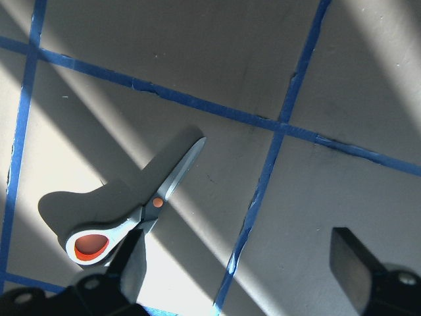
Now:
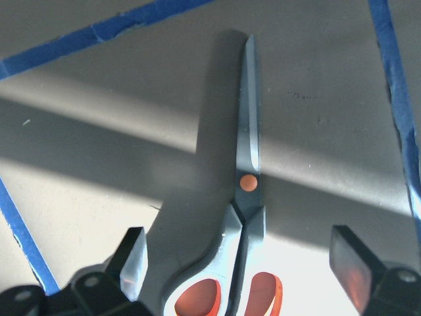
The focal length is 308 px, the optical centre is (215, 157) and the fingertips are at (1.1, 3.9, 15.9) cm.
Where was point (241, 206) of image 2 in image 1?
[146, 211]
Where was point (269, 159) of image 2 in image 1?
[176, 197]
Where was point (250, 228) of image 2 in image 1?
[143, 224]
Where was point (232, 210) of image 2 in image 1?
[140, 210]
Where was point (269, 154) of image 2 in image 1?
[177, 195]
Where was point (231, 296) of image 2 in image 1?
[110, 252]
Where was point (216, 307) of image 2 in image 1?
[99, 253]
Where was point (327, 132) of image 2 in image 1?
[211, 203]
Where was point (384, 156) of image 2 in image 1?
[230, 231]
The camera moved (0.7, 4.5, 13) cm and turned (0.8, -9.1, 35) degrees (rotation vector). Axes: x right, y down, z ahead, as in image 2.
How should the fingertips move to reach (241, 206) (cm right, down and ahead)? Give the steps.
Same point in image 1: (146, 211)
Lens distortion: small
With the camera's turn undone = (146, 211) rotated by (-0.8, 9.1, -35) degrees = (237, 230)
Disparity in y = 230 - 206 = 24 px
Pixels from centre = 230 - 157 = 73 px
Depth = (focal length * move down - pixels from centre * move ahead) / disparity = (308 * 4.5 - 73 * 13) / 24 = (1386 - 949) / 24 = 437 / 24 = 18.2 cm
Right of the camera = (x - centre x) * depth / focal length = (241 - 215) * 18.2 / 308 = 1.5 cm
Down from the camera = (y - centre y) * depth / focal length = (206 - 157) * 18.2 / 308 = 2.9 cm
Offset = (right, down, depth) - fingertips = (1.5, 2.9, 18.2) - (1.1, 3.9, 15.9) = (0.4, -1.0, 2.3) cm
Is that point where the fingertips would close? no
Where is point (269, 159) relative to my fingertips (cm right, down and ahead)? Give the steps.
Same point in image 1: (176, 197)
Lens distortion: small
With the camera's turn undone = (176, 197) rotated by (-0.8, 9.1, -35) degrees = (253, 202)
Disparity in y = 202 - 159 = 43 px
Pixels from centre = 202 - 157 = 45 px
Depth = (focal length * move down - pixels from centre * move ahead) / disparity = (308 * 4.5 - 45 * 13) / 43 = (1386 - 585) / 43 = 801 / 43 = 18.6 cm
Right of the camera = (x - centre x) * depth / focal length = (269 - 215) * 18.6 / 308 = 3.3 cm
Down from the camera = (y - centre y) * depth / focal length = (159 - 157) * 18.6 / 308 = 0.1 cm
Offset = (right, down, depth) - fingertips = (3.3, 0.1, 18.6) - (1.1, 3.9, 15.9) = (2.2, -3.8, 2.7) cm
Is that point where the fingertips would close? no
